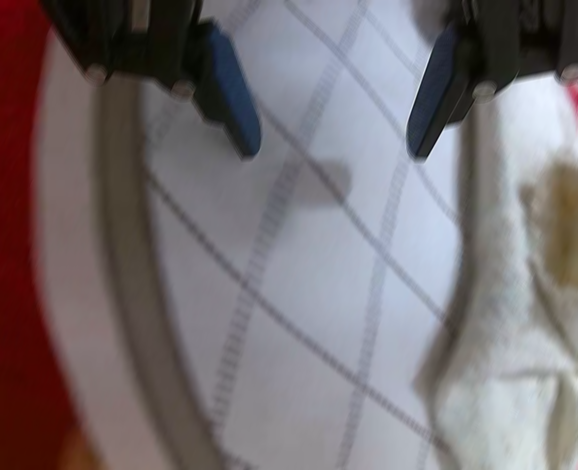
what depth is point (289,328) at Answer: about 10.6 cm
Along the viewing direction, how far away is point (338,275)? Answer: about 11.8 cm
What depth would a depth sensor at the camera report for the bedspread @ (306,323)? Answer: about 10.9 cm
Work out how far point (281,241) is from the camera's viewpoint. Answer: about 11.2 cm
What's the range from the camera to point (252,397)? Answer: about 9.5 cm
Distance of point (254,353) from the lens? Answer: about 9.9 cm
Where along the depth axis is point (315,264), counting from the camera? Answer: about 11.5 cm
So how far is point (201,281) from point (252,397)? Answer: about 4.2 cm
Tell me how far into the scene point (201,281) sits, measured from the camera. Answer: about 9.8 cm
